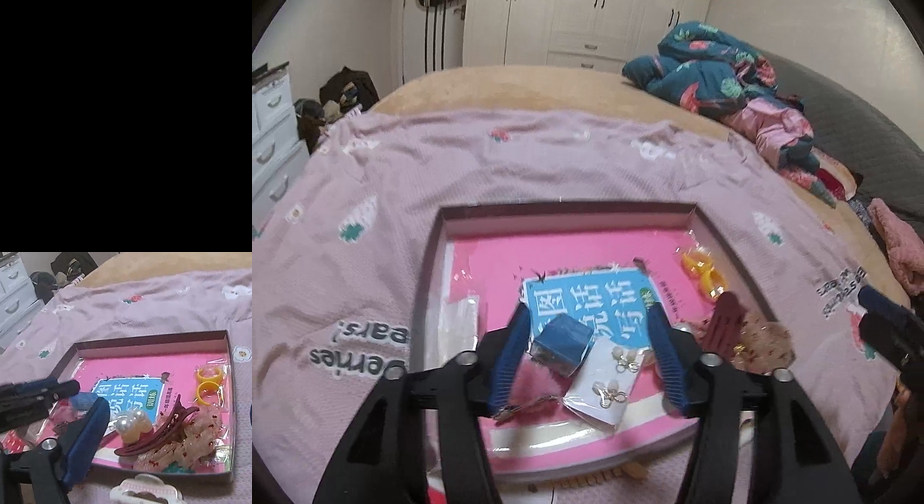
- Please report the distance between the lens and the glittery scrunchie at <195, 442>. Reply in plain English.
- I'd say 19.1 cm.
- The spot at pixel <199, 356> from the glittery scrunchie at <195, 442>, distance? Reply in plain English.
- Roughly 17.8 cm in a straight line.
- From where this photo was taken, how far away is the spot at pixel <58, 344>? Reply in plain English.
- Roughly 51.3 cm from the viewpoint.
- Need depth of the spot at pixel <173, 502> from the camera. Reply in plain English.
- I'd estimate 17.2 cm.
